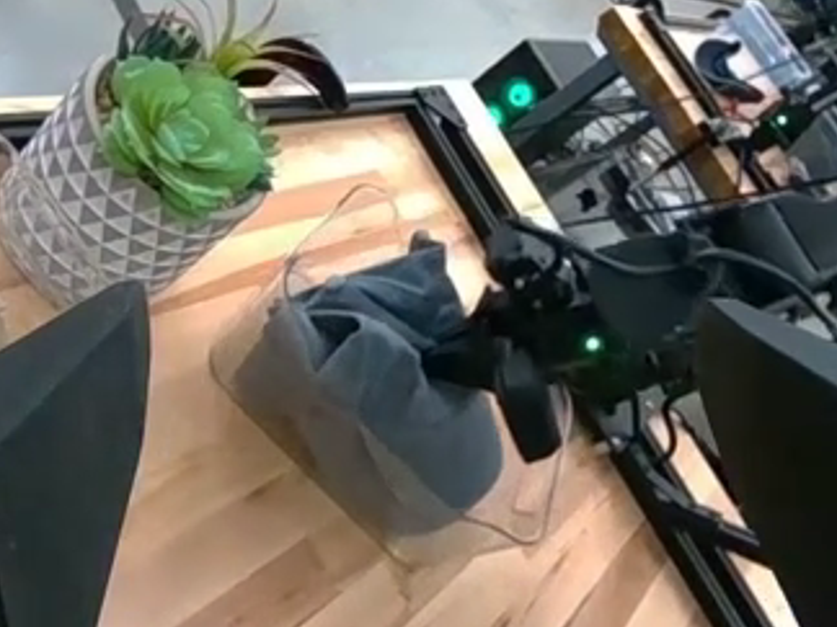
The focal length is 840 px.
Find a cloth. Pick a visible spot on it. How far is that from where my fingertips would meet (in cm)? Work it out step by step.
Where the fingertips would meet: at (470, 342), depth ≈ 11.0 cm
Cloth: at (396, 432), depth ≈ 57.3 cm
Forward = object depth − fingertip depth = 57.3 − 11.0 = 46.3 cm
Right of the fingertips ≈ -0.8 cm
Down from the fingertips ≈ 14.3 cm
Distance = √(forward² + right² + down²) = √(46.3² + (-0.8)² + 14.3²) = 48.5 cm
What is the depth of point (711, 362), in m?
0.105
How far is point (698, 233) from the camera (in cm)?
55.6
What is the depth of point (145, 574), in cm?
48.8
